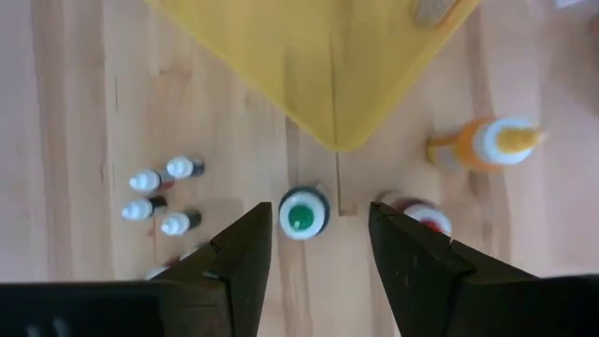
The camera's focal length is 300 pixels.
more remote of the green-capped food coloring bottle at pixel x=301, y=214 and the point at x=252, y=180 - The point at x=252, y=180.
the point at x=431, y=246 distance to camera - 74 millimetres.
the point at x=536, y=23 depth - 259 millimetres.
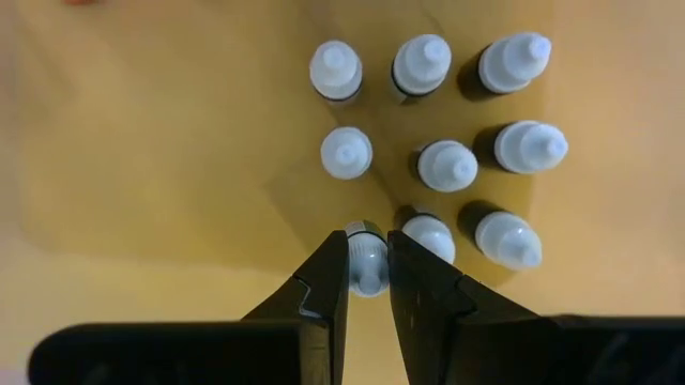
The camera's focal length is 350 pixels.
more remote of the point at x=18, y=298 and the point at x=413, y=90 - The point at x=18, y=298.
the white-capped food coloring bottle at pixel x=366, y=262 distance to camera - 104 millimetres.
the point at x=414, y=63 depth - 106 millimetres.
